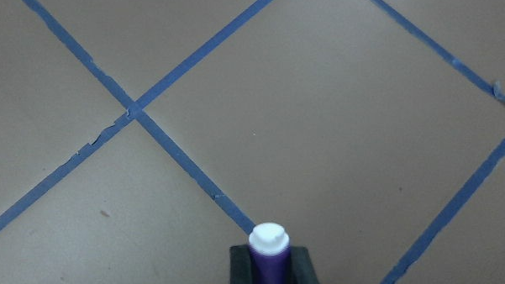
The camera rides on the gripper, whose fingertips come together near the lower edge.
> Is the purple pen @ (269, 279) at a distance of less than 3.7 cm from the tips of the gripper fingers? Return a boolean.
True
